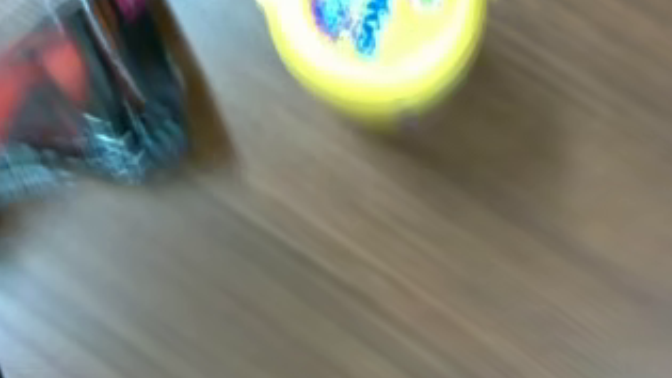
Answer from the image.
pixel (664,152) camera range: 24.4 cm
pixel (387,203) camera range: 25.6 cm
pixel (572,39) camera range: 24.7 cm
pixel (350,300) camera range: 25.8 cm
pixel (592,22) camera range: 24.6 cm
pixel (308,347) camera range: 26.0 cm
